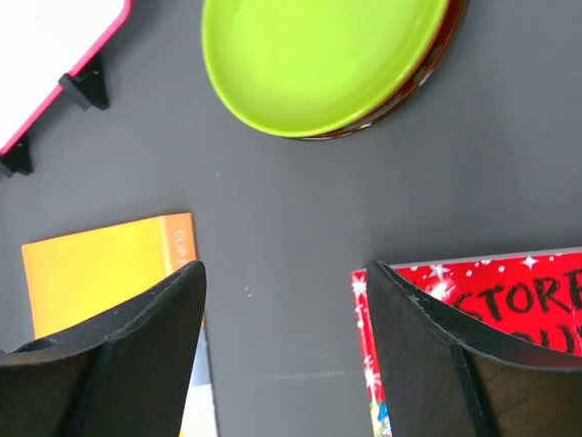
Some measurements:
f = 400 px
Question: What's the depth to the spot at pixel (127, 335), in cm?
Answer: 8.0

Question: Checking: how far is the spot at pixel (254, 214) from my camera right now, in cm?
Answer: 27.1

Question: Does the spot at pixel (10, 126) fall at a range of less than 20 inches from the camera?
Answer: Yes

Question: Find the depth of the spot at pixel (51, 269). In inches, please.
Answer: 15.5

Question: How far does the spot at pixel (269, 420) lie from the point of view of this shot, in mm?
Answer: 268

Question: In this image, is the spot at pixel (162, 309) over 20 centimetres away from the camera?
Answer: No

